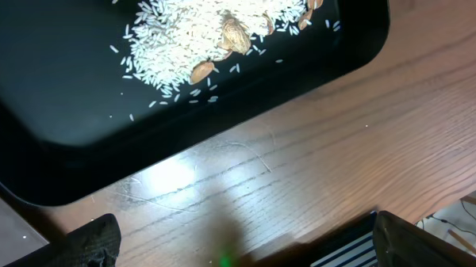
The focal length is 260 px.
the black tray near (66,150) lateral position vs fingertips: left: 13.5 cm
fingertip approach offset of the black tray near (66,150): 10.4 cm
